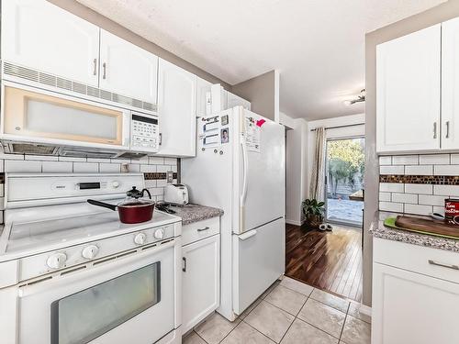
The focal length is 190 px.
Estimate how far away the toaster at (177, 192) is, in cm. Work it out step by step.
Edge pixels: (164, 194), (188, 194)
Actual size ≈ 22.5 cm
Size in pixels = 188 − 164 = 24 px
Depth = focal length × actual size ÷ size in pixels = 190 × 22.5 ÷ 24 = 178.1 cm
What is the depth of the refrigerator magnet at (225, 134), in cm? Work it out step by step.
Edge pixels: (224, 128), (225, 143)
Actual size ≈ 12.6 cm
Size in pixels = √((225 − 224)² + (143 − 128)²) = 15 px
Depth = focal length × actual size ÷ size in pixels = 190 × 12.6 ÷ 15 = 159.6 cm
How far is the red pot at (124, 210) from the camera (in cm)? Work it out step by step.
Edge pixels: (87, 202), (154, 203)
Actual size ≈ 39.4 cm
Size in pixels = √((154 − 87)² + (203 − 202)²) = 67 px
Depth = focal length × actual size ÷ size in pixels = 190 × 39.4 ÷ 67 = 111.7 cm
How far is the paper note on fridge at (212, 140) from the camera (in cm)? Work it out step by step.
Edge pixels: (202, 139), (219, 139)
Actual size ≈ 15.1 cm
Size in pixels = 219 − 202 = 17 px
Depth = focal length × actual size ÷ size in pixels = 190 × 15.1 ÷ 17 = 168.8 cm
